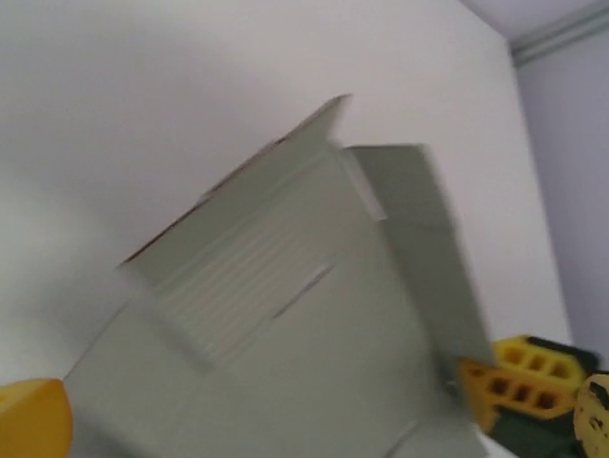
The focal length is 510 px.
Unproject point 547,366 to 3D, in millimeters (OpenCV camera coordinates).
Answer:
(136, 76, 278)

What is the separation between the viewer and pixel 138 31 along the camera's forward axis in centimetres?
27.0

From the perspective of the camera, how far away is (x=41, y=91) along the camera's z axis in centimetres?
22.5

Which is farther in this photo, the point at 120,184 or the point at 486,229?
the point at 486,229

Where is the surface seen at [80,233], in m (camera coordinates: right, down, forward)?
(-0.099, 0.002, 0.225)

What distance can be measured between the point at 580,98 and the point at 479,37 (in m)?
0.173

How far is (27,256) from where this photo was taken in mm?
207

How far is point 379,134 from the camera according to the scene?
1.409 feet

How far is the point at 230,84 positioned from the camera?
31.3cm

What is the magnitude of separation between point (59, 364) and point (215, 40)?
20.6cm

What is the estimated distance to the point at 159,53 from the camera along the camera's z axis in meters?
0.278

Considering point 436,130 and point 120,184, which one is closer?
point 120,184

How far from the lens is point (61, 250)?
217 millimetres

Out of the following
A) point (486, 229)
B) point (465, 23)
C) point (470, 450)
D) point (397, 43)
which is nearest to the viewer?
point (470, 450)

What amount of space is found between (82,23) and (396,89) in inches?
11.79

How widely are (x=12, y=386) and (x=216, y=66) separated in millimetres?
254

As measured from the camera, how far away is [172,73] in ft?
0.924
